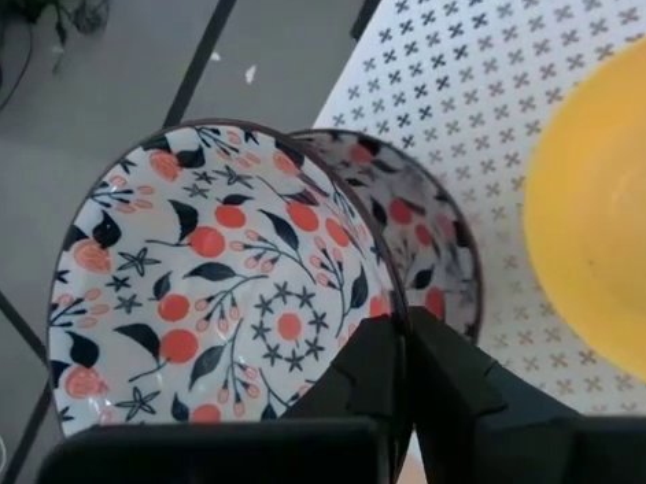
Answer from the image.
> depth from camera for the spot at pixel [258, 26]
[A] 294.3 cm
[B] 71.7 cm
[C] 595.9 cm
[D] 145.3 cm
D
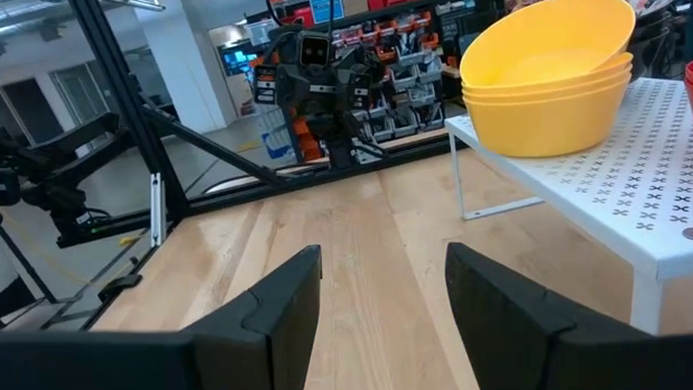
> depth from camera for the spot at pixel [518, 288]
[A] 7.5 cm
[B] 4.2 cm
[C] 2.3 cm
A
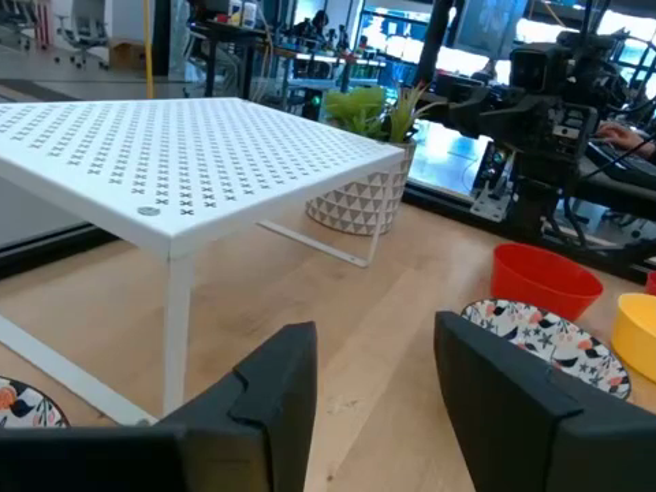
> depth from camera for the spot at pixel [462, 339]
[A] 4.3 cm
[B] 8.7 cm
B
